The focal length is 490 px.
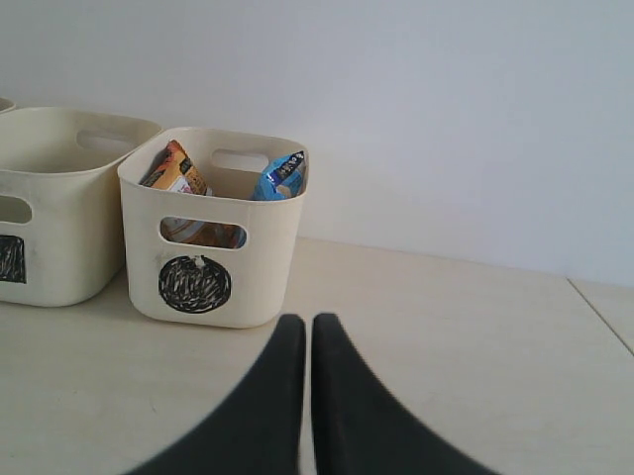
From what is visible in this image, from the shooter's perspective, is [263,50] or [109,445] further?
[263,50]

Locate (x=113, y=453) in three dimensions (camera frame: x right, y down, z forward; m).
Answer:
(-0.139, 0.164, 0.341)

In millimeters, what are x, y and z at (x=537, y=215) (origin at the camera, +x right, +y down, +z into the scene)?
(304, -2, 673)

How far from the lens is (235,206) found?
0.419 m

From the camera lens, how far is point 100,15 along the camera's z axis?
608 mm

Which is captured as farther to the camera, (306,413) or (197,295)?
(197,295)

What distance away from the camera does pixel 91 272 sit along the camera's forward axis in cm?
48.9

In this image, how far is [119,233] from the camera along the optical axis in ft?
1.688

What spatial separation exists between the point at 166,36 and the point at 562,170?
535 mm

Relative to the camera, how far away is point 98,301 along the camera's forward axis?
502 mm

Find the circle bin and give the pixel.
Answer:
[214, 247]

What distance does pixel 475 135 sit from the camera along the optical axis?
0.634 meters

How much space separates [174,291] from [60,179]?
13.9 centimetres

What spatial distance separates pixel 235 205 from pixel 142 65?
1.045ft

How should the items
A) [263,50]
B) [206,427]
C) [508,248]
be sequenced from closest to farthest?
[206,427]
[263,50]
[508,248]

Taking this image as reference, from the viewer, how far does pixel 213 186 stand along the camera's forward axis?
2.180ft

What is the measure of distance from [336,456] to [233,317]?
0.426 meters

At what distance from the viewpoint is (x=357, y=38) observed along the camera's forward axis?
597 mm
